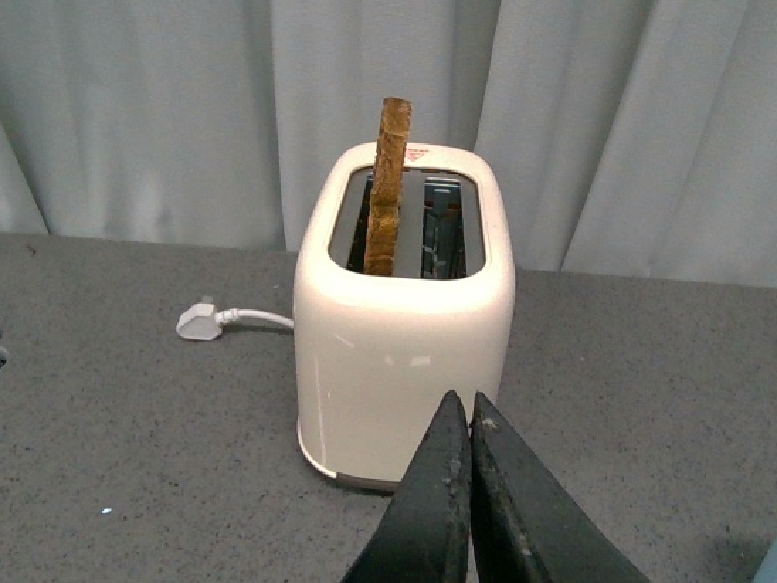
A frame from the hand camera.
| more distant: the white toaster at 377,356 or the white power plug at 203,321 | white power plug |
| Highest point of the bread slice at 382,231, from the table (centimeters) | 23.7 |
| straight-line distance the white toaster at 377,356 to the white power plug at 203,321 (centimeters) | 24.5 |
